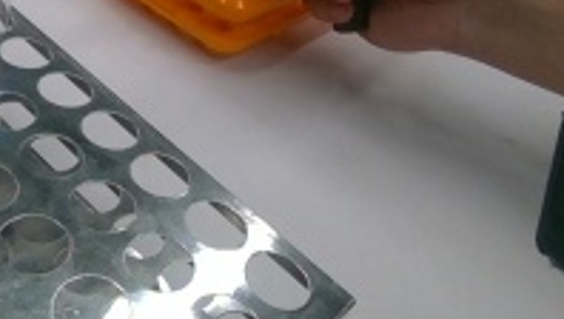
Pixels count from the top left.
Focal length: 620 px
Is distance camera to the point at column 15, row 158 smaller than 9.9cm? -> No.
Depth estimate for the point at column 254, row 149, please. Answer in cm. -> Somewhere near 33.2cm.
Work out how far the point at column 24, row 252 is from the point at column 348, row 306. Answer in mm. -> They're about 89mm apart.
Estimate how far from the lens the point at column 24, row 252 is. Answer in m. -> The depth is 0.148m.
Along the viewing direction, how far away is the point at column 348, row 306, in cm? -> The point at column 348, row 306 sits about 17.9cm away.
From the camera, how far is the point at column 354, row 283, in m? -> That's 0.289m.
